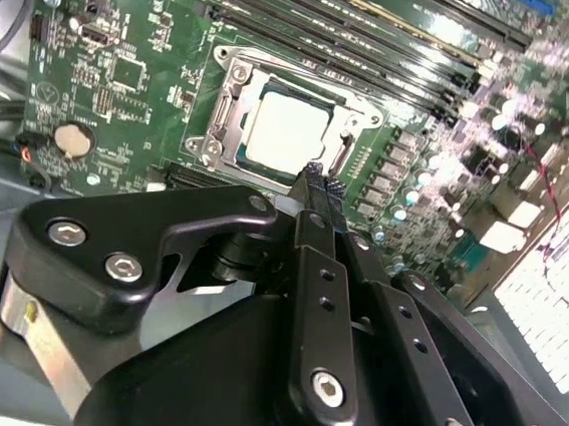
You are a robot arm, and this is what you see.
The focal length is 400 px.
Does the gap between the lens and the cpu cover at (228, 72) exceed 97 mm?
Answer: yes
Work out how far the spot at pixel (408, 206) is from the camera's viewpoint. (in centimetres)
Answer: approx. 27 cm
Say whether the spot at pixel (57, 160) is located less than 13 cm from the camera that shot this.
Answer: no
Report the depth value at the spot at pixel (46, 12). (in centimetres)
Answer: approx. 20 cm
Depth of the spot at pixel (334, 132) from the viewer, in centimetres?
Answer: approx. 23 cm
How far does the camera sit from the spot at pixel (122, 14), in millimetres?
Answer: approx. 205 mm
